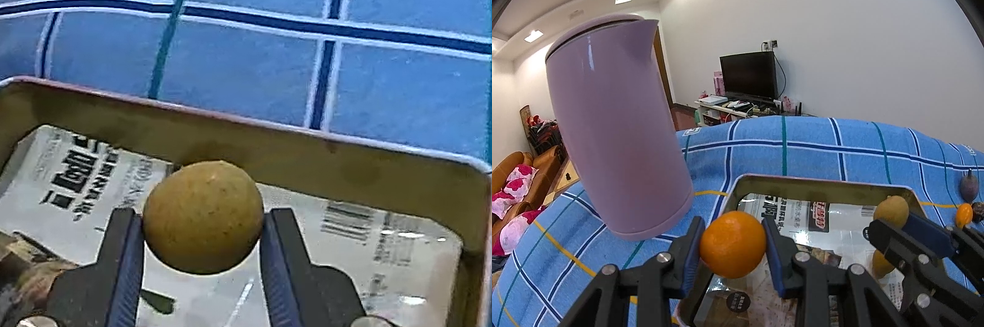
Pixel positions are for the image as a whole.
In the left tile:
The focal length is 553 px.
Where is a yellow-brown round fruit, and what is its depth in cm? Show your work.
Location: (204, 217)
Endpoints: (143, 218), (262, 218)
Size in the image = 262 − 143 = 119 px
Physical size ≈ 2.6 cm
Depth = focal length × physical size / size in the image = 553 × 2.6 / 119 = 12.1 cm
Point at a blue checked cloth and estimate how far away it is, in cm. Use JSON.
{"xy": [371, 41], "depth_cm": 24.4}
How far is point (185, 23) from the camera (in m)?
0.277
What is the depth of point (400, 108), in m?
0.227
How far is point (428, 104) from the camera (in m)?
0.225
